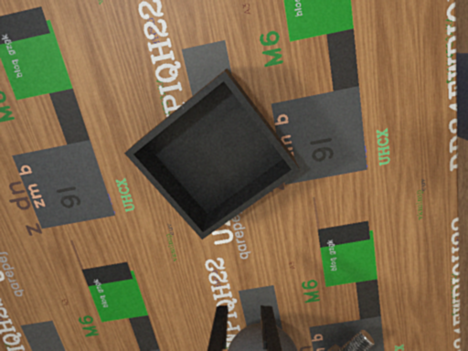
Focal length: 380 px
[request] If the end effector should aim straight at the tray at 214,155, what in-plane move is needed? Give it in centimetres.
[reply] 2.4 centimeters left and 3.3 centimeters up
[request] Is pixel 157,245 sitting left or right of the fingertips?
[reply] left
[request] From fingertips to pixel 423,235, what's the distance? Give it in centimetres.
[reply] 22.5 centimeters
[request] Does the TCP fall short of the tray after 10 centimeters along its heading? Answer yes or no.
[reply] yes
